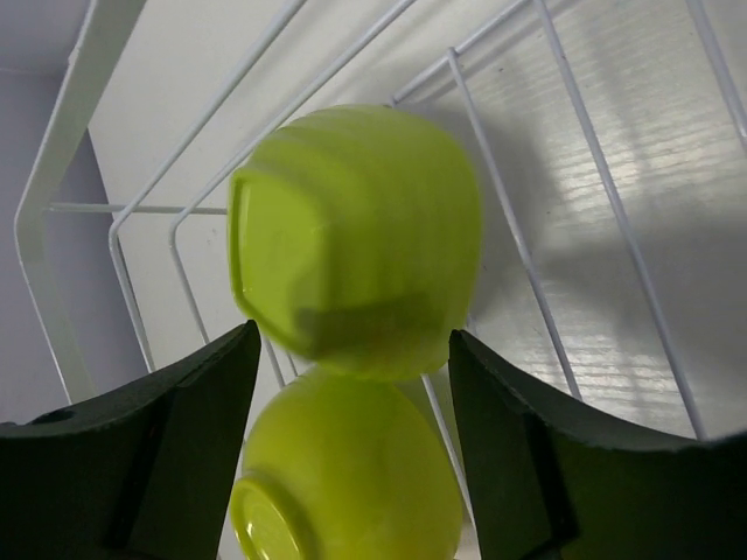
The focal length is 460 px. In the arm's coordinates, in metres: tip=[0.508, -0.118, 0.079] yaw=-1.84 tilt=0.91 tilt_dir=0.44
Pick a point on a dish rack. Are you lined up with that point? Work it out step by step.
Dish rack: at (69, 117)
Spot straight below the gripper: (353, 337)
Error right in the picture: about -0.054 m
Error up in the picture: about 0.067 m
Picture right, in the arm's axes = (cos(yaw), sin(yaw)) = (cos(-1.84), sin(-1.84)) = (-0.266, -0.964)
Picture up, in the arm's axes = (-sin(yaw), cos(yaw)) = (0.964, -0.266)
Move = error right * picture right + error up * picture up = -0.054 * (-0.266, -0.964) + 0.067 * (0.964, -0.266) = (0.079, 0.034) m
New position = tip + move = (0.508, -0.118) + (0.079, 0.034) = (0.587, -0.084) m
Distance to move = sqrt(0.079^2 + 0.034^2) = 0.086 m
Lined up (within 0.02 m)? 0.086 >= 0.02, so no
